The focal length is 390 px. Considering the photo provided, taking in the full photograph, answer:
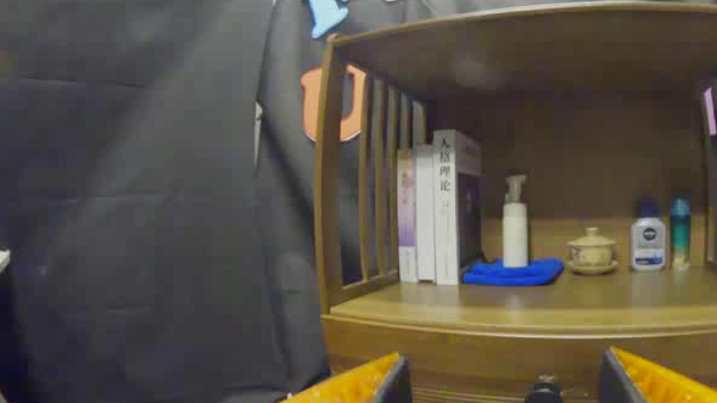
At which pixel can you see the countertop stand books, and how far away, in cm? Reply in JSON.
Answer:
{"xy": [441, 210], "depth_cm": 59.5}

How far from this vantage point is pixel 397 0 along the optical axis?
1217 millimetres

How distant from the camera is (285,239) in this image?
4.292 feet

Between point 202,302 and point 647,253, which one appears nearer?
point 647,253

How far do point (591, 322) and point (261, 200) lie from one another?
1.17 m

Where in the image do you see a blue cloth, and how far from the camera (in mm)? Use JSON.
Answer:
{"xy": [514, 273], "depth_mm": 544}

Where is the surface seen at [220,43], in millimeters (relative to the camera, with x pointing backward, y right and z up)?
(-1238, -552, 616)

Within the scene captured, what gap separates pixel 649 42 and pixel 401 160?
426 millimetres

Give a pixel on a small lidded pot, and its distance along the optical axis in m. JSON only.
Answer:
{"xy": [592, 250], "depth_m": 0.535}

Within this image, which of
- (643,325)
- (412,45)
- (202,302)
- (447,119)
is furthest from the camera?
(202,302)

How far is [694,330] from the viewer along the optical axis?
244 mm

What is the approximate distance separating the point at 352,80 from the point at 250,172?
1.574 ft

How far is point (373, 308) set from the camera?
1.549ft

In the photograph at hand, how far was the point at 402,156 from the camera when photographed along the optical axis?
632 mm

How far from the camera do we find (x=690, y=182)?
50.0 cm

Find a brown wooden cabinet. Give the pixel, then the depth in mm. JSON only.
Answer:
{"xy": [556, 331], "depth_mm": 324}

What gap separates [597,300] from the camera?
40.1 centimetres

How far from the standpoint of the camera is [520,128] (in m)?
0.68

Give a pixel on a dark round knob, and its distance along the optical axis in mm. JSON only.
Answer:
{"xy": [543, 396], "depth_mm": 278}

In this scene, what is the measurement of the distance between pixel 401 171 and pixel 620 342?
44.1 centimetres

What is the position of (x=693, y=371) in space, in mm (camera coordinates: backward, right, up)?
(-233, 293, -196)

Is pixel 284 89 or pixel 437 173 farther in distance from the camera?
pixel 284 89

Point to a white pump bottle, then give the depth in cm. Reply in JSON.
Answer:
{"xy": [515, 222], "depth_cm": 63.5}
